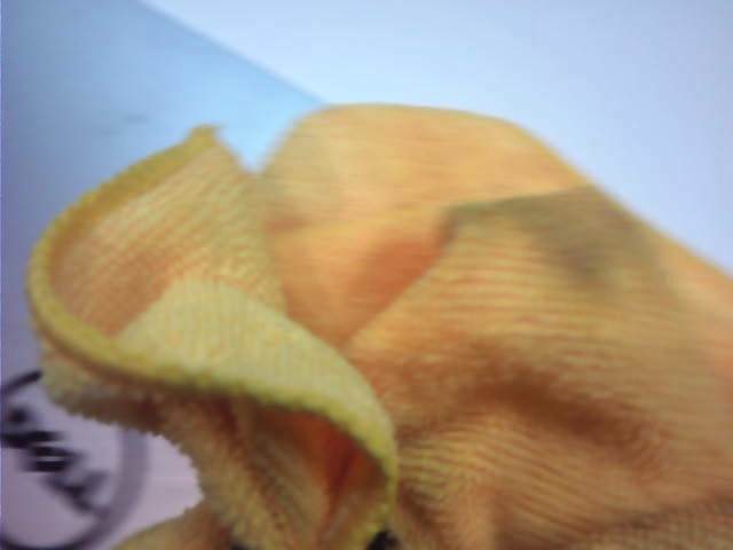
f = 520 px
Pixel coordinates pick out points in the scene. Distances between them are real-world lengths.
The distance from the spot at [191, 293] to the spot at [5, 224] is 3.5 in.
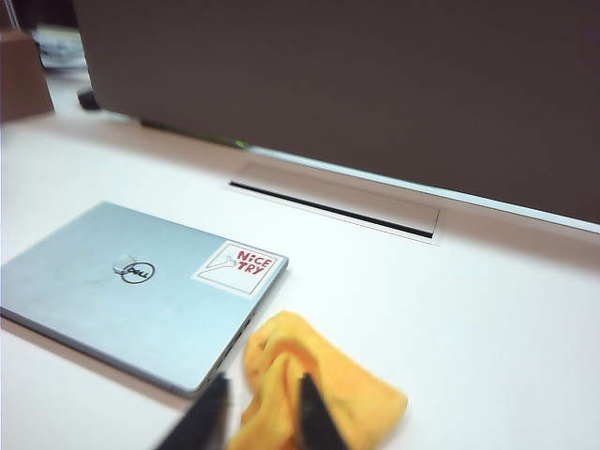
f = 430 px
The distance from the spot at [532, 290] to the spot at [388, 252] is 7.9 in.
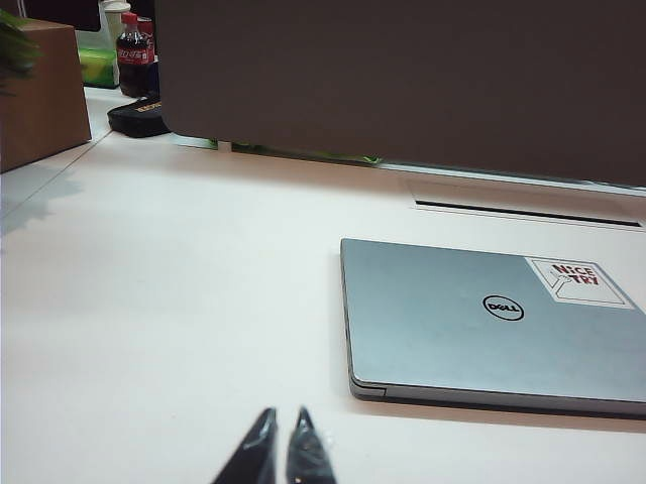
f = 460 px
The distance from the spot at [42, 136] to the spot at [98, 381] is 18.5 in.
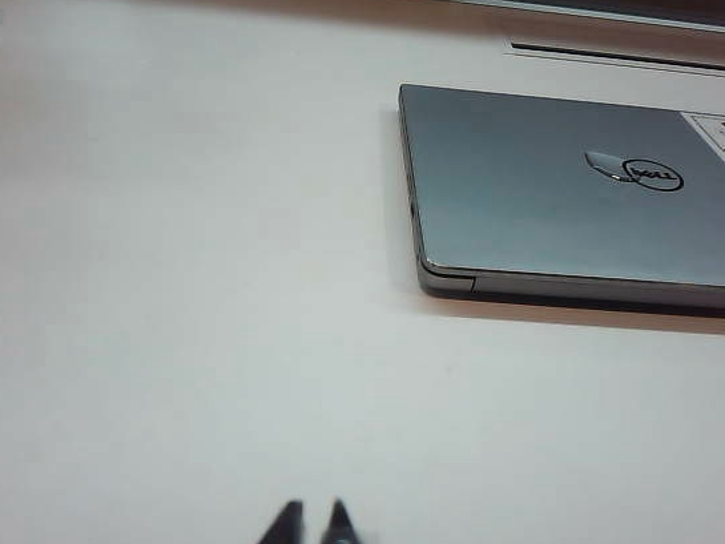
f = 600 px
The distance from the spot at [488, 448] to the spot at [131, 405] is 5.8 in.
